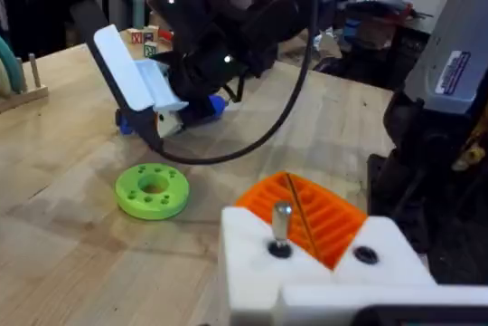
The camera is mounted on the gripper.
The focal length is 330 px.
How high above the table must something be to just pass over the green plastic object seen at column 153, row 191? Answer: 2.1 cm
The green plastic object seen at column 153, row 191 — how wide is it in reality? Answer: 8.6 cm
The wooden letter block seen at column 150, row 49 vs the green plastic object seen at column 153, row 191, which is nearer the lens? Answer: The green plastic object
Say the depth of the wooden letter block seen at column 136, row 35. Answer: 87.3 cm
